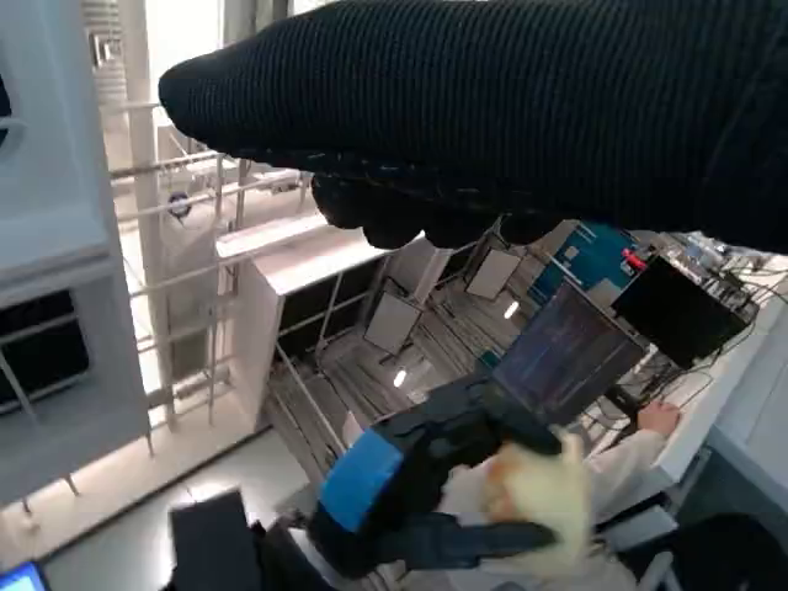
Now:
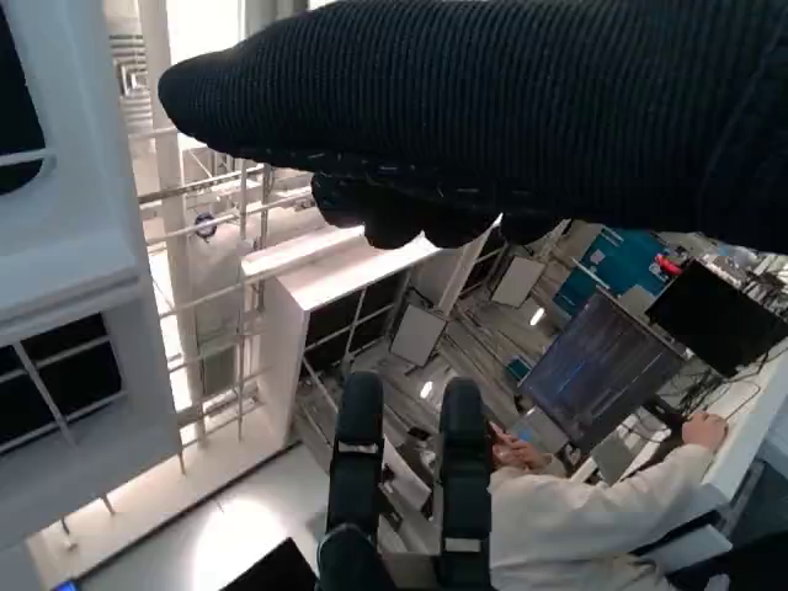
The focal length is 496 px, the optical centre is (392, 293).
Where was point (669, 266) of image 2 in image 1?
[635, 261]
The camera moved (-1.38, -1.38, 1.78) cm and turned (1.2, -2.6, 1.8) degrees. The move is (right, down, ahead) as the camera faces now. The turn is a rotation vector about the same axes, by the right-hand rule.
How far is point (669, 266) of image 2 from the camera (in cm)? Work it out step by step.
Same point in image 1: (635, 261)
Lens distortion: small
With the camera's turn undone = (635, 261) rotated by (-1.2, 2.6, -1.8) degrees = (662, 263)
Parallax in x = 662 - 669 = -7 px, too small to triangulate
Depth by eye ≈ 181.9 cm
